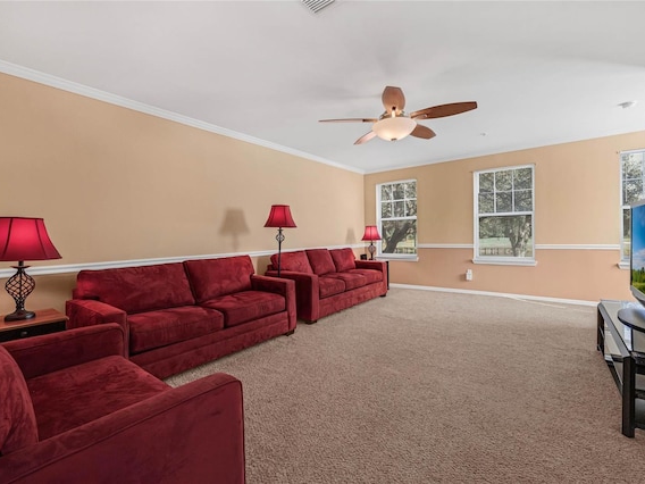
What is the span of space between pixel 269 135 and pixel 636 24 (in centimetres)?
361

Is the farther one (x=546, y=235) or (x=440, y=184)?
(x=440, y=184)

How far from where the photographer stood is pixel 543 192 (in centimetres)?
453

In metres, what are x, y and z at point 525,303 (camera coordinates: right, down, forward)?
(2.98, 0.91, 4.36)

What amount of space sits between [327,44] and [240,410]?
2.32 metres

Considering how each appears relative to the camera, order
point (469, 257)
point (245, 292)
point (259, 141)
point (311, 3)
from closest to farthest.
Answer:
point (311, 3)
point (245, 292)
point (259, 141)
point (469, 257)

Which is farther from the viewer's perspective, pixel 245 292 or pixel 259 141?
pixel 259 141

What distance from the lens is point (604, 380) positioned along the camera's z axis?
7.02 ft

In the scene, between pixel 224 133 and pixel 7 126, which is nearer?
pixel 7 126

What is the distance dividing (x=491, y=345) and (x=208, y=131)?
3940mm

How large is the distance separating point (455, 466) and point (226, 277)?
2.72 meters

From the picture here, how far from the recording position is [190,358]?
8.34ft

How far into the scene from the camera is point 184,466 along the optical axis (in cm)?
99

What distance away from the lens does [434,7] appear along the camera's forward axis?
1824 millimetres

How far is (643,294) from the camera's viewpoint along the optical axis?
2125mm

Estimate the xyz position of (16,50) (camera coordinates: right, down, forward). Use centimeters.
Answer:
(-222, -139, 231)

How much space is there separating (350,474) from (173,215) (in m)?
3.07

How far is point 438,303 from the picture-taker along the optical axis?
4.57 meters

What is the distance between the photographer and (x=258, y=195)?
438 centimetres

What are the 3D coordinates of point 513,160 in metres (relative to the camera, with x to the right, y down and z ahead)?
(3.08, -1.31, 4.78)

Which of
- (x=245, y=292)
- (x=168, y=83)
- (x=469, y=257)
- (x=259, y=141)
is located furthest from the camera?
(x=469, y=257)

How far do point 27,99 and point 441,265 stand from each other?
5681 mm

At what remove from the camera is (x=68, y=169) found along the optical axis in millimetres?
2795
